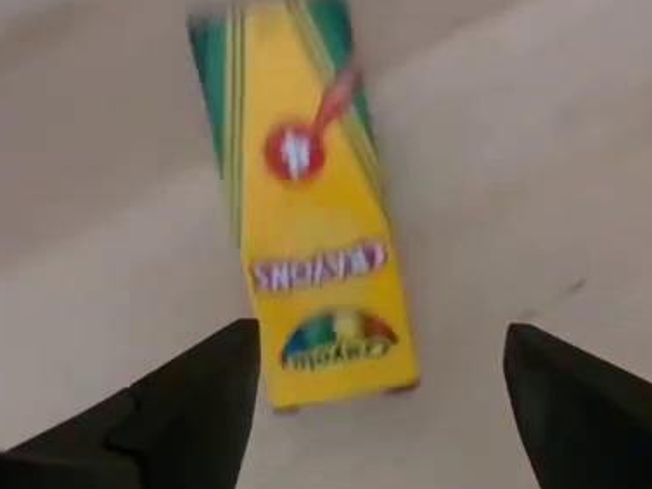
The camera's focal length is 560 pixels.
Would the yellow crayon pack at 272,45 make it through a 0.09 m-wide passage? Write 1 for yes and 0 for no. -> 1
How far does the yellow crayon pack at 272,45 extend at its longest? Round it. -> 0.10 m.
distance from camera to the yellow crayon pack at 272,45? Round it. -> The depth is 0.13 m.
